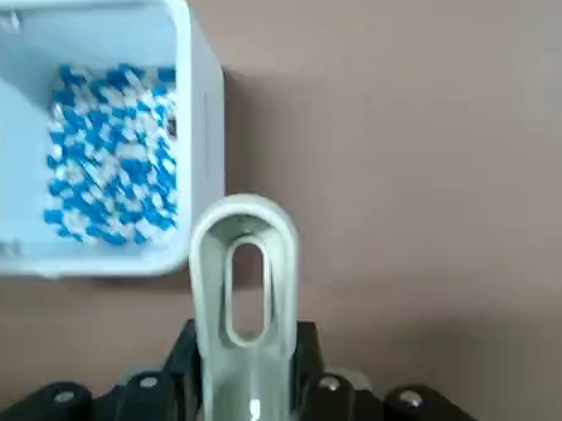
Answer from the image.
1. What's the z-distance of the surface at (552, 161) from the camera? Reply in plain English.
The surface at (552, 161) sits 13 inches from the camera.
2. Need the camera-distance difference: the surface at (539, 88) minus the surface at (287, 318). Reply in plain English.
With the surface at (287, 318) set to zero depth, the surface at (539, 88) sits at 8 inches.
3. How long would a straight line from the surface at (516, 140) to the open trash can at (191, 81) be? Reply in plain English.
Taking depth into account, the surface at (516, 140) and the open trash can at (191, 81) are 10 inches apart.
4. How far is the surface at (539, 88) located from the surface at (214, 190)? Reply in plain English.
The vector from the surface at (539, 88) to the surface at (214, 190) has a length of 10 inches.
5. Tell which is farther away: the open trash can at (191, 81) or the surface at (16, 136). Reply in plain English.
For the open trash can at (191, 81) versus the surface at (16, 136), the deeper object is the surface at (16, 136).
